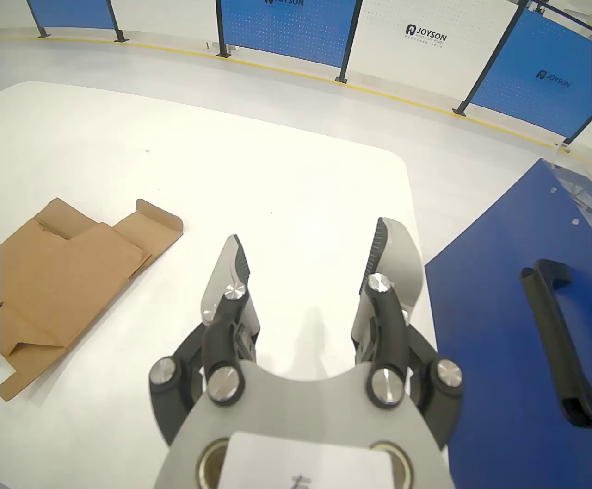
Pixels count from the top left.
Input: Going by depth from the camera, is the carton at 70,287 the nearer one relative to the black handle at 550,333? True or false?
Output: False
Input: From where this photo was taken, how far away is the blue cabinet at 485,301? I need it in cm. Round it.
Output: 25
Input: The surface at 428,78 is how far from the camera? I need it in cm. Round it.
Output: 247
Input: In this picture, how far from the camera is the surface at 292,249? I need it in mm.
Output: 303
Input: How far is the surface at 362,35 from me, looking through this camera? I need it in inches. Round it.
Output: 92
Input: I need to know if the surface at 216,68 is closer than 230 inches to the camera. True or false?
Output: True
